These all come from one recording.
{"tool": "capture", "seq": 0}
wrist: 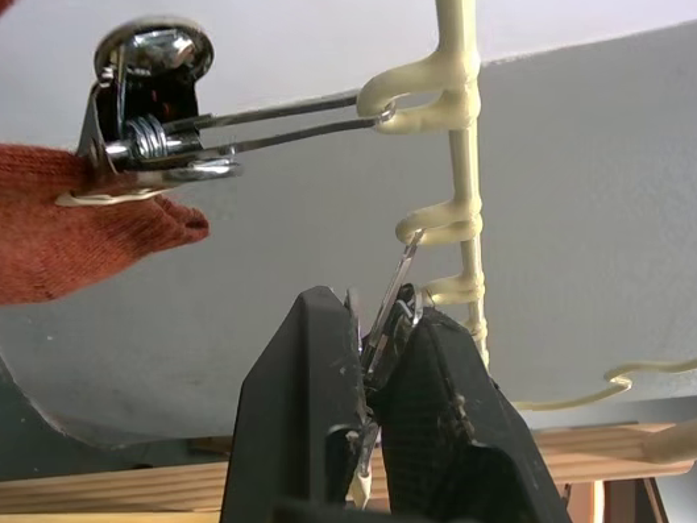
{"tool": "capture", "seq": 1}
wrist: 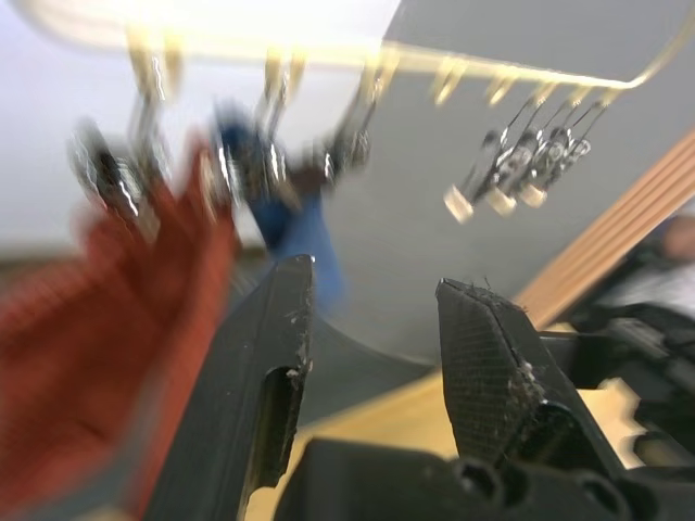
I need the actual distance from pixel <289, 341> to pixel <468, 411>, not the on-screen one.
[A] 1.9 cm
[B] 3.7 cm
[B]
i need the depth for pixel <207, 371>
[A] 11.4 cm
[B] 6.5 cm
[B]
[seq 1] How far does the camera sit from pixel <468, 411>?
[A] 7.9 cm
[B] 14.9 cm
[A]
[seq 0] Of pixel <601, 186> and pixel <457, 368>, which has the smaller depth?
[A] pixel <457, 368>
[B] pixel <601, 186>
[A]
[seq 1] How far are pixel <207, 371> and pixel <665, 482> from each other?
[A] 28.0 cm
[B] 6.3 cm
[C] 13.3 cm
[B]
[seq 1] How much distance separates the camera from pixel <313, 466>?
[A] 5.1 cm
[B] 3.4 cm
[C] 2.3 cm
[A]
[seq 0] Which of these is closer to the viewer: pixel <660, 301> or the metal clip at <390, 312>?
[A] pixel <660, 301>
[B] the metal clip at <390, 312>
[B]
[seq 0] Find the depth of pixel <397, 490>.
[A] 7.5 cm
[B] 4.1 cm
[A]
